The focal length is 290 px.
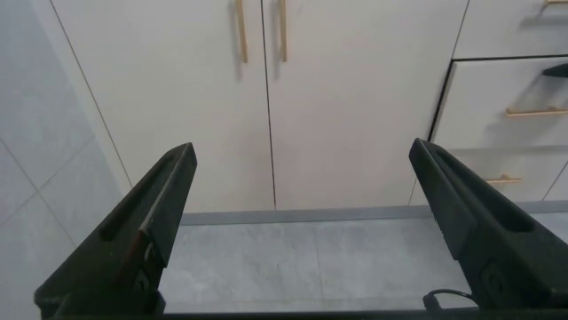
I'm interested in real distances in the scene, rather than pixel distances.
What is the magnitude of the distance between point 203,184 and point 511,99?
2.778 ft

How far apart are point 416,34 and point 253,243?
76.1 centimetres

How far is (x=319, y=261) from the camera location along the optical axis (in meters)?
0.93

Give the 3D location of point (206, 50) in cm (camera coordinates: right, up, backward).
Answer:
(-16.7, 24.5, -62.4)

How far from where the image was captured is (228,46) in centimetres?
62.2

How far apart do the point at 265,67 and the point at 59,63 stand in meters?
0.44

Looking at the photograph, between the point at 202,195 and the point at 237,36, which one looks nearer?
the point at 237,36

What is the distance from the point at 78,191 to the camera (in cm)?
66.8

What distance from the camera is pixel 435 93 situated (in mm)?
712

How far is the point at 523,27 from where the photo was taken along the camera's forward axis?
0.63 metres

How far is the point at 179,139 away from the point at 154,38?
246 mm

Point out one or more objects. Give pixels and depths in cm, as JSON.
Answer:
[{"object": "double cabinet doors", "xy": [262, 89], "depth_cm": 68.5}]

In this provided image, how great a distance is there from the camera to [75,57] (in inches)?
24.33

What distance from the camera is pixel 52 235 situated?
592 mm

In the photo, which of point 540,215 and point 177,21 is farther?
point 540,215

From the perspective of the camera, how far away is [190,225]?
102.6 cm

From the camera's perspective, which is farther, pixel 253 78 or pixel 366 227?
pixel 366 227

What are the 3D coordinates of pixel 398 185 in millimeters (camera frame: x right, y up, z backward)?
(351, -64, -894)
